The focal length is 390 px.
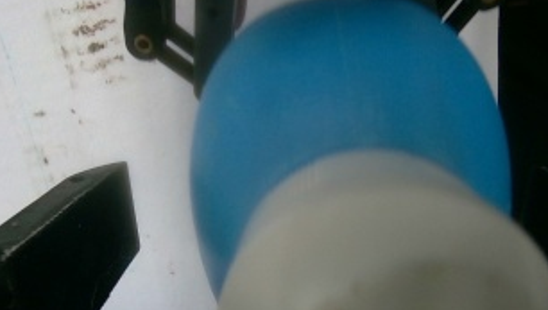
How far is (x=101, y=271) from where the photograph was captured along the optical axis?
83mm

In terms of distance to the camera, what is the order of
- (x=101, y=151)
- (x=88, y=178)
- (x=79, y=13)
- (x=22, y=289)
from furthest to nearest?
(x=101, y=151)
(x=79, y=13)
(x=88, y=178)
(x=22, y=289)

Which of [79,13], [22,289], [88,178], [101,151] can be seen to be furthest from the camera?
[101,151]

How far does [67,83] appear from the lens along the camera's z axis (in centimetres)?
25.2

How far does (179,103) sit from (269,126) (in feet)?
0.565

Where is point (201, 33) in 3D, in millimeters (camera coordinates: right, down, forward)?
(-20, -34, 109)

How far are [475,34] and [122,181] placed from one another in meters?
0.212

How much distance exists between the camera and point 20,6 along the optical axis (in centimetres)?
24.3

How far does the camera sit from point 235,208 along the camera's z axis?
3.45 inches

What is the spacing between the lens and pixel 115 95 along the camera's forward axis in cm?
25.1

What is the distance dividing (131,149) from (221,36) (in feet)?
0.559

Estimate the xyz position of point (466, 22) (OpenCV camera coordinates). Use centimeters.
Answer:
(5.6, -3.8, 11.1)

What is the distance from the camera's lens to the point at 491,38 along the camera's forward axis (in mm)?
220

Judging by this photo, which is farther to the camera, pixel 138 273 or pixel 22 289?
pixel 138 273

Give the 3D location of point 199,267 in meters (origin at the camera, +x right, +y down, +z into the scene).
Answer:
(-0.052, 0.080, 0.274)

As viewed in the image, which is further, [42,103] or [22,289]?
[42,103]

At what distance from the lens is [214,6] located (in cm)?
10.5

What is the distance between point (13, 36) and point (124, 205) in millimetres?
219

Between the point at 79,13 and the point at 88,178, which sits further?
the point at 79,13

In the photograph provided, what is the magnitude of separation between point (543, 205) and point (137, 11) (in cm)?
11.2

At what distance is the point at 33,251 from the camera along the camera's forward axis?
0.210ft

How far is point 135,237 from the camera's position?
3.83 inches

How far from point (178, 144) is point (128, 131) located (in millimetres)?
34
